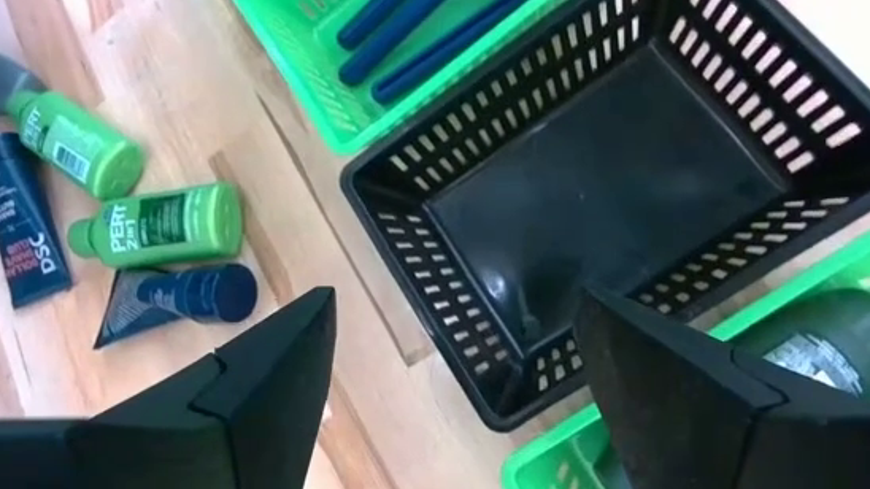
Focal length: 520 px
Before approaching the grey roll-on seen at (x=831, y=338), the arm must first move 0.13m right and 0.04m down.
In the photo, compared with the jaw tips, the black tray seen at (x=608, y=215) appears higher.
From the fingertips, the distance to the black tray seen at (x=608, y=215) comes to 0.13m.
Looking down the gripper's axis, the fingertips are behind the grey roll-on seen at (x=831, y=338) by 0.05m.
